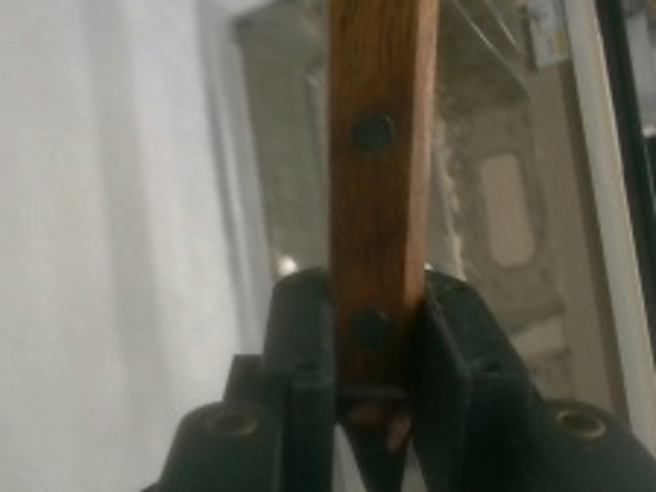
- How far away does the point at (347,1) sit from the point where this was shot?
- The camera is 8.1 cm from the point at (347,1).
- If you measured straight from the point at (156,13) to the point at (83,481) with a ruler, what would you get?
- It's about 15.7 cm.
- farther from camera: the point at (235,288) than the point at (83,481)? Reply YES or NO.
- YES
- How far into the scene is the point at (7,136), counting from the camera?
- Roughly 16.4 cm from the viewpoint.
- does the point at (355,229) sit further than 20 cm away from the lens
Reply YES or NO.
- NO
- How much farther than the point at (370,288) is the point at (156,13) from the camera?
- Looks like 13.6 cm.
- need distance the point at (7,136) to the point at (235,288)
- I get 10.0 cm.
